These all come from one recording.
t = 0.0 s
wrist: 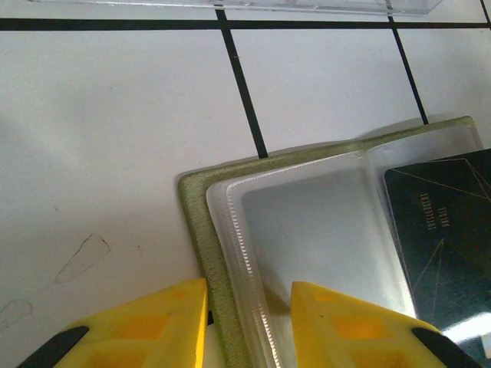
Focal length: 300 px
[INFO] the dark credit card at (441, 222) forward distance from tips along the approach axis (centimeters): 3.5
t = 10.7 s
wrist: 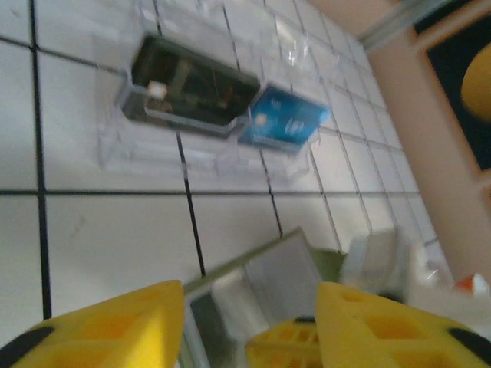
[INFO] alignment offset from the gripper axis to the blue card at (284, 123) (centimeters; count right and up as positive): (+3.3, +0.1)
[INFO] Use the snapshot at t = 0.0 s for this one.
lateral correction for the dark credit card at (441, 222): right
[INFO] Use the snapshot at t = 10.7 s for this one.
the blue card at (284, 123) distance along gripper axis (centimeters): 20.0
